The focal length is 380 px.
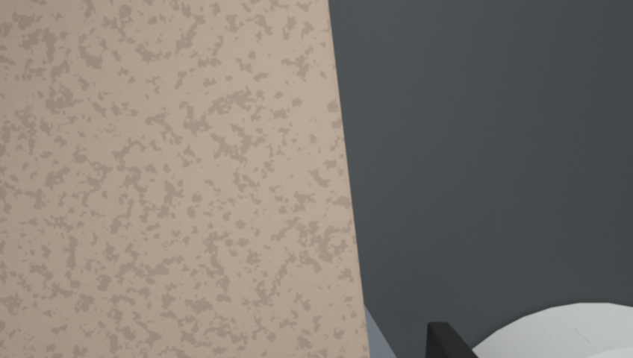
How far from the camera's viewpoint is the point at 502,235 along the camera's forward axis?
12.2 cm

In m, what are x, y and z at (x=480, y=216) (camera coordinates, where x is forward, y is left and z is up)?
(0.121, -0.052, -0.012)

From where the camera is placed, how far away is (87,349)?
0.07 meters

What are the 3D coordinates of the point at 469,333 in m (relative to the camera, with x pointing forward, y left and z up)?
(0.126, -0.051, -0.052)

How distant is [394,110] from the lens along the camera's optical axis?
0.379ft

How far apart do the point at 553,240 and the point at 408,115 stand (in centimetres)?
6.3

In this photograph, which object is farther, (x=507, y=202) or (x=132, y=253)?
(x=507, y=202)

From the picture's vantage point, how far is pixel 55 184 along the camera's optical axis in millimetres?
67

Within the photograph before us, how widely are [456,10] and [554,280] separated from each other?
0.302 feet

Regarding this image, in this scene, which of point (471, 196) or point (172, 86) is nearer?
point (172, 86)

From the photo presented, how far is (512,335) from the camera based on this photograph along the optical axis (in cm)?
12.0

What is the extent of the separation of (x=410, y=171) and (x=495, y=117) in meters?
0.03

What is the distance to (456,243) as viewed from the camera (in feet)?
0.40

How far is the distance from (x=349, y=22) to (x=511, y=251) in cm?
8.9

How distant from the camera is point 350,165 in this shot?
117 millimetres

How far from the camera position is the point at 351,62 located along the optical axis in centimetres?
11.3
